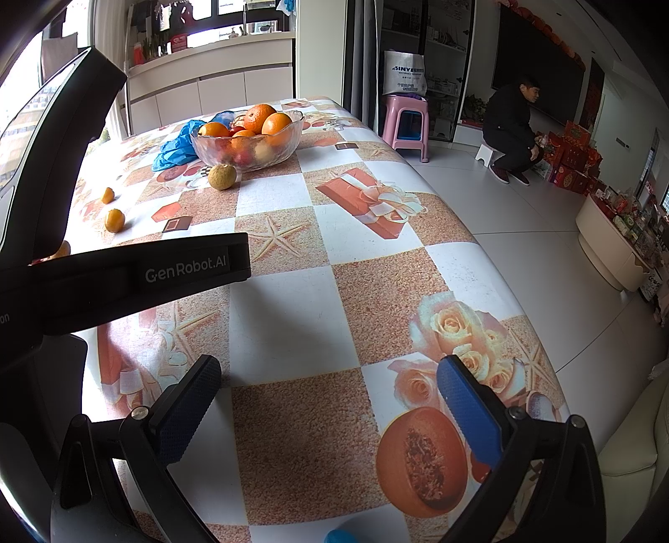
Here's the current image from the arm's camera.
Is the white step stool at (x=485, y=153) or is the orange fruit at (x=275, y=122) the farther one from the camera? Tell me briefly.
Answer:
The more distant is the white step stool.
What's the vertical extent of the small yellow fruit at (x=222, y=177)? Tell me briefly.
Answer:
It's 22 mm tall.
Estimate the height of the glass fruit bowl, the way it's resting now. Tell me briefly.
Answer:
It's 45 mm tall.
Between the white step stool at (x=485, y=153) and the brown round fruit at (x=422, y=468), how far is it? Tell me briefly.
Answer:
Just about 2340 mm.
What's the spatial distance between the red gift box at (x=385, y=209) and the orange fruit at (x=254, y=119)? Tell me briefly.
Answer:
Approximately 182 mm.
